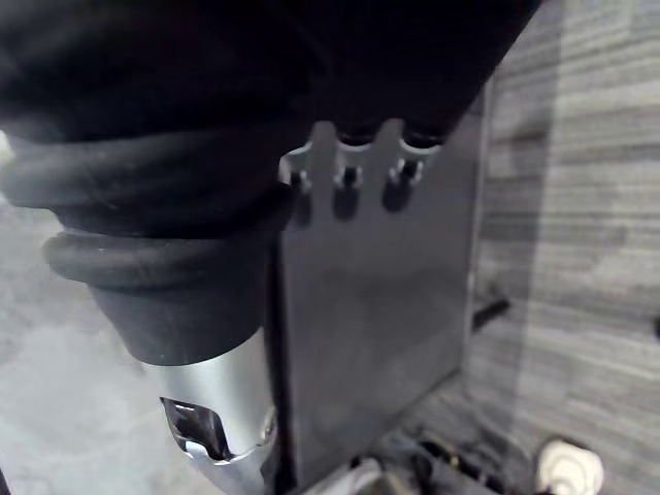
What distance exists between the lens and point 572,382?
549 millimetres

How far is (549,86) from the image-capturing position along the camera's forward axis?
19.36 inches

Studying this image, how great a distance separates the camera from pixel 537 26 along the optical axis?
48.4 cm

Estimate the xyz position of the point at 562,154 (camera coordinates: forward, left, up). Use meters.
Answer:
(0.499, -0.389, 0.170)

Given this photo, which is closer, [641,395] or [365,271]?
[365,271]

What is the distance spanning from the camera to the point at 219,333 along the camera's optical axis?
6.8cm

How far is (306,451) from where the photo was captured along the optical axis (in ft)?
1.109

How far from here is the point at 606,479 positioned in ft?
1.735

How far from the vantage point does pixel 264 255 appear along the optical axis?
7.0cm

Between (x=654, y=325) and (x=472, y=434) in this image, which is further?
(x=472, y=434)

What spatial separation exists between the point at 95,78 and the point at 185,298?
3.8 centimetres

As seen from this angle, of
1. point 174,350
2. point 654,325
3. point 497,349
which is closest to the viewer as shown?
point 174,350

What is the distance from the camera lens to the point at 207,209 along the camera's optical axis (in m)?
0.055

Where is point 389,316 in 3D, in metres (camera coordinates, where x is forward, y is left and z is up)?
(0.393, -0.085, -0.072)

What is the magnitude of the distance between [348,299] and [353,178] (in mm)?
196

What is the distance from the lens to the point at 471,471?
0.747 m

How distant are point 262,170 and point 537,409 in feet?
2.505

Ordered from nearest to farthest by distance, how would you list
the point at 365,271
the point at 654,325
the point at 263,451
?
the point at 263,451 → the point at 365,271 → the point at 654,325

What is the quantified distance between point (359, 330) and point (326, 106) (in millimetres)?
316

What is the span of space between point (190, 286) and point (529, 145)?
638mm

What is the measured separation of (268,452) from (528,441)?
0.759 meters

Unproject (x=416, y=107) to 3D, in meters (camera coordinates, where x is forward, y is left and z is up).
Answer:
(0.081, -0.024, 0.040)

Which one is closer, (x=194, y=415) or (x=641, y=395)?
(x=194, y=415)
